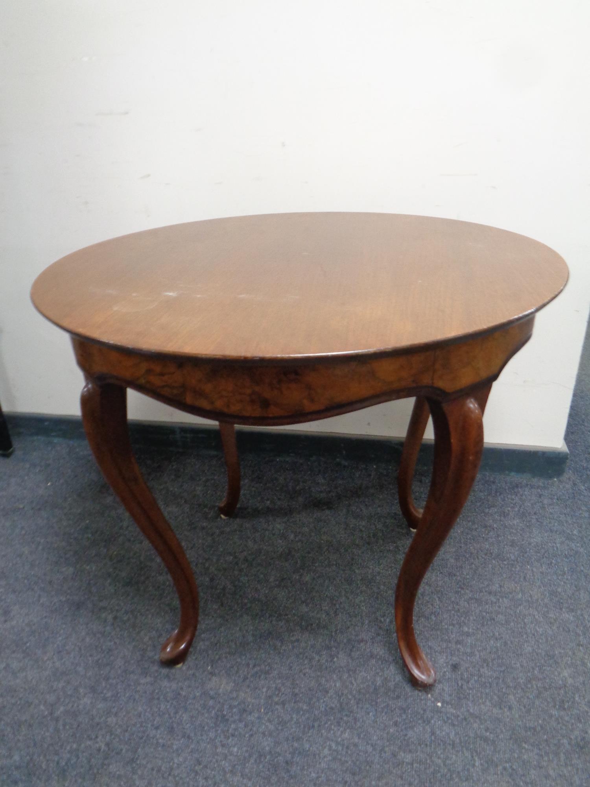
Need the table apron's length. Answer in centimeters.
72.7 cm
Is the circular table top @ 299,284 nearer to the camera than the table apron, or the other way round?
The table apron
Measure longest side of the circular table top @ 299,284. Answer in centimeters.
99.5 cm
